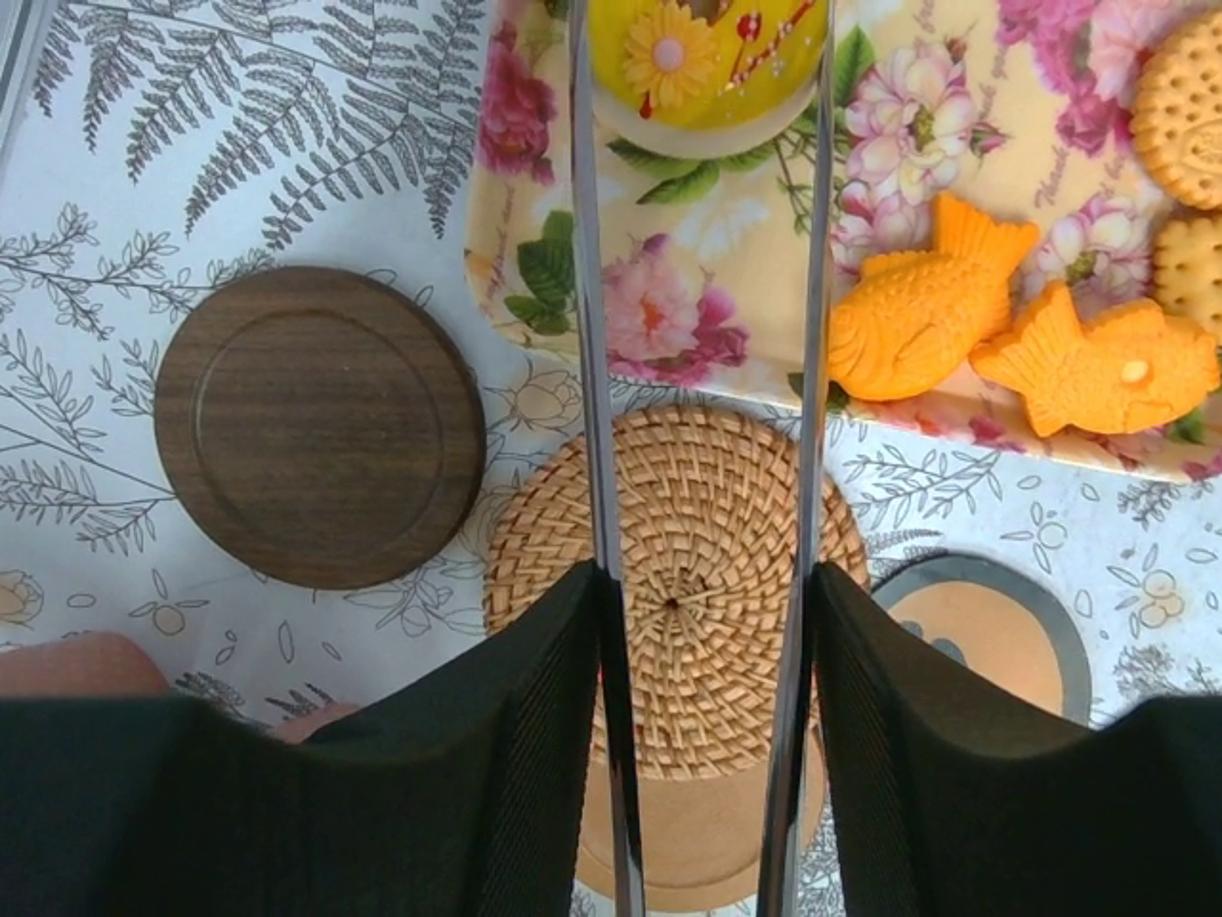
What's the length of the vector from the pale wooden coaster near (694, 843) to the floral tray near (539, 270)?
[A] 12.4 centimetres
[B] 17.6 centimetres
B
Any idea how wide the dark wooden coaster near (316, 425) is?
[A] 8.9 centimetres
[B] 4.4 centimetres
A
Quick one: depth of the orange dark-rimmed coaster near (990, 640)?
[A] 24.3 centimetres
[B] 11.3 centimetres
A
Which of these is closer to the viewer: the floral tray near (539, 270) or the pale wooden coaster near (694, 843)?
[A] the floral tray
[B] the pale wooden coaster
A
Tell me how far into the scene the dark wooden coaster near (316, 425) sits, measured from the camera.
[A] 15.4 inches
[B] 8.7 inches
B
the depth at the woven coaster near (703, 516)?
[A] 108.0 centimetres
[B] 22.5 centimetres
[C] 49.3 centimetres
B
